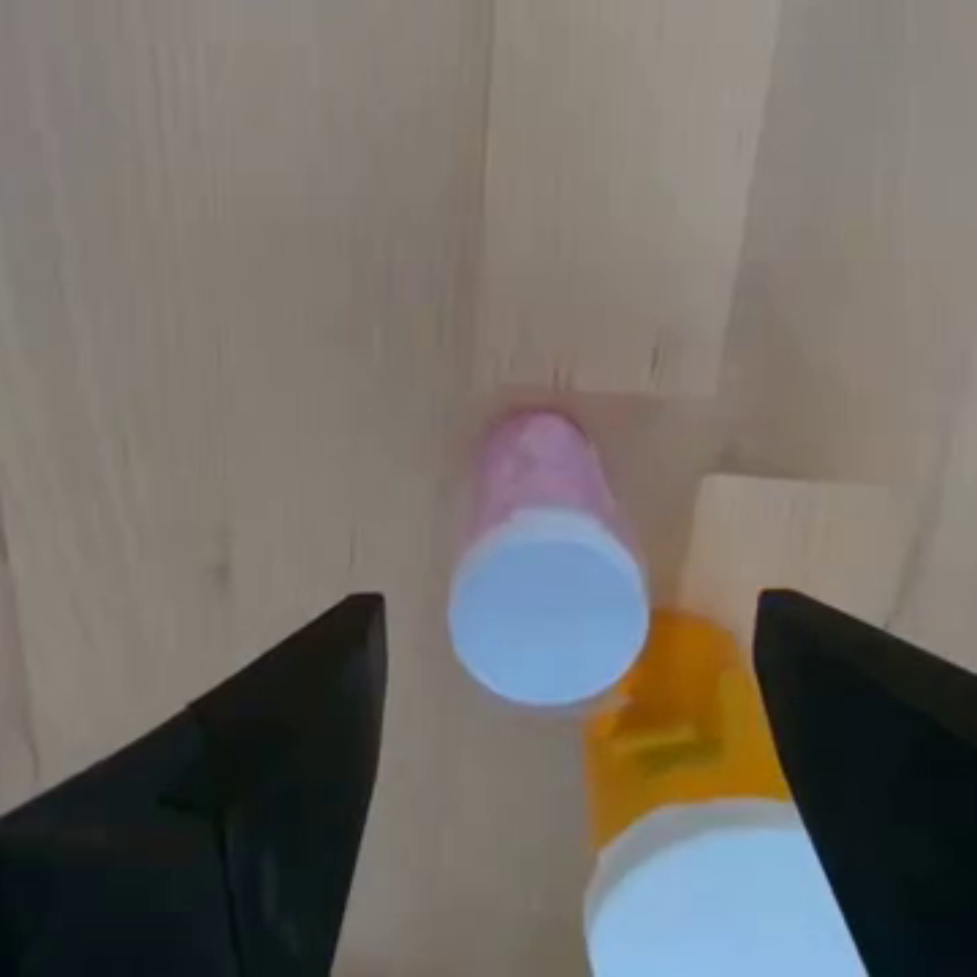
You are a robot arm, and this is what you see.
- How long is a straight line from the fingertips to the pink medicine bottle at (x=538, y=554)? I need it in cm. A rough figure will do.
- Approximately 1 centimetre.
